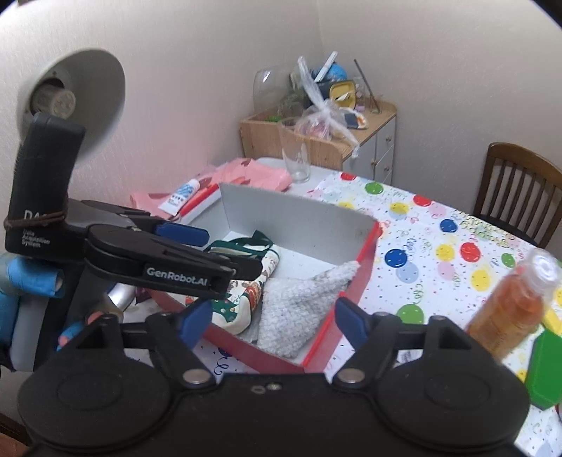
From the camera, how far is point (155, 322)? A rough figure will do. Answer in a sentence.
That's 3 inches.
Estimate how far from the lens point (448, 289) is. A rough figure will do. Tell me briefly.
Maybe 13 inches.
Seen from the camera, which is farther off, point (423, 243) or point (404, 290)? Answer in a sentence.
My answer is point (423, 243).
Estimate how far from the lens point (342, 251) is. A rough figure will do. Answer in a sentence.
It's about 15 inches away.
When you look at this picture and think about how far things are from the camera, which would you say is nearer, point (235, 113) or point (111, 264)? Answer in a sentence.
I'd say point (111, 264).
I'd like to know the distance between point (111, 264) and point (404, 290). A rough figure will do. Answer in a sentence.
I'd say 15 inches.
